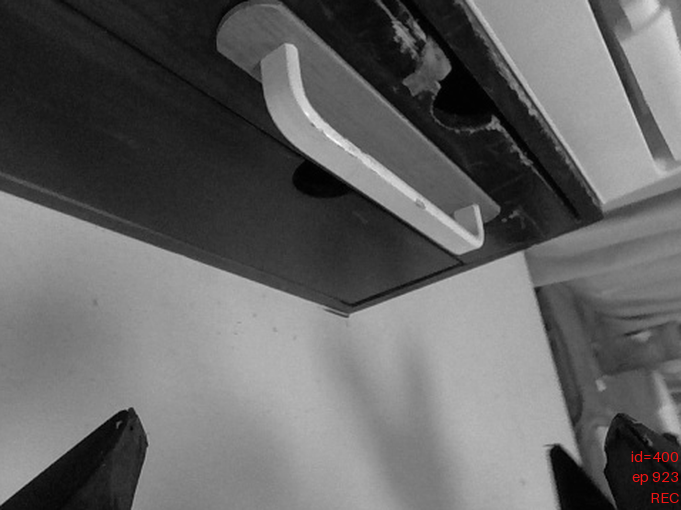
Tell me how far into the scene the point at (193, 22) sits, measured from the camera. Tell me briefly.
Somewhere near 19.3 cm.

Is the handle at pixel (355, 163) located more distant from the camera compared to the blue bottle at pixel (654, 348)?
No

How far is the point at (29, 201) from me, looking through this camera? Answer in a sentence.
It's about 27.9 cm away.

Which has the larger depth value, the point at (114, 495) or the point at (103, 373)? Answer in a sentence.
The point at (103, 373) is more distant.

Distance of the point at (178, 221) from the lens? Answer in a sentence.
I'd say 31.4 cm.

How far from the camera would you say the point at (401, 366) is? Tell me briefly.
Depth: 52.0 cm.

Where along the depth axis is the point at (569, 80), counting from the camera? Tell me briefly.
Estimated at 25.3 cm.

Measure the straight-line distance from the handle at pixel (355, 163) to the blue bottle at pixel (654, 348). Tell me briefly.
Around 90.5 cm, point to point.

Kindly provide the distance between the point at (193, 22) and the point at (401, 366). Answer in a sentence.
It comes to 38.9 cm.

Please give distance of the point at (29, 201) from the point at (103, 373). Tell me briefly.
Somewhere around 9.4 cm.

